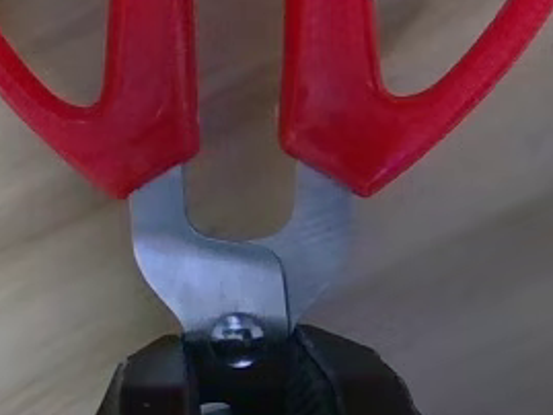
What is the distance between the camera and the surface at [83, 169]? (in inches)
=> roughly 3.6 inches
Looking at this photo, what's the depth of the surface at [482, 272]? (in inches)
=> roughly 4.6 inches
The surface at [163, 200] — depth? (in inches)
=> roughly 3.6 inches
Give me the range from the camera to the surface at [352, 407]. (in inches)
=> roughly 3.0 inches
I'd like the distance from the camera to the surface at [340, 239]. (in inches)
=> roughly 3.7 inches
